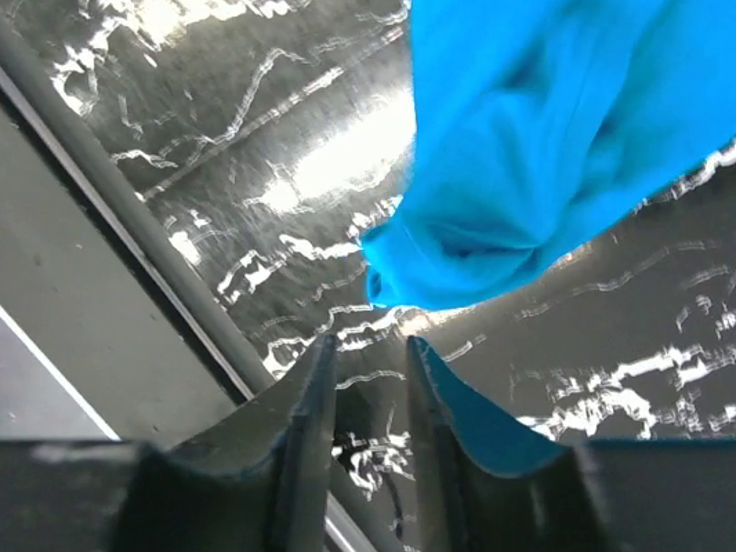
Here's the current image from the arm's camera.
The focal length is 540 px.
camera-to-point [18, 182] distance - 35.5 centimeters
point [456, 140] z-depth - 25.3 centimeters
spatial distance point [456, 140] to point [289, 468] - 20.3 centimeters
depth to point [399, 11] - 26.3 centimeters
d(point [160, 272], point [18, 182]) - 10.8 centimeters
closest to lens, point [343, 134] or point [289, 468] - point [289, 468]
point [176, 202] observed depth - 33.9 centimeters
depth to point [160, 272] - 36.9 centimeters
